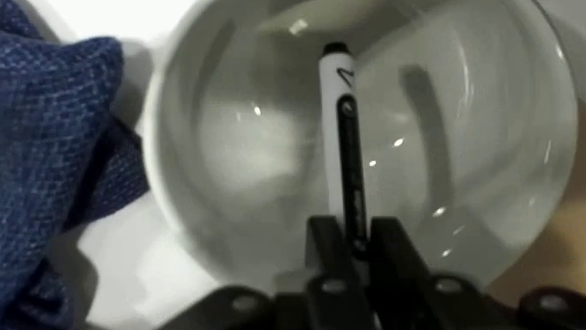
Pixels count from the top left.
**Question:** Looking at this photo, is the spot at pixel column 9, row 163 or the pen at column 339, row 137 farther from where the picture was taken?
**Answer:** spot at pixel column 9, row 163

